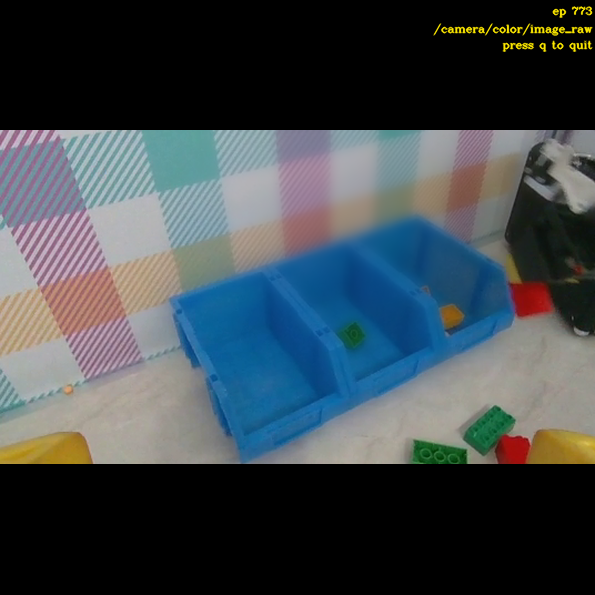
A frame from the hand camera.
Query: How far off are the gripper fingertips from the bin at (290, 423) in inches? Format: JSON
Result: {"value_in": 17.4}
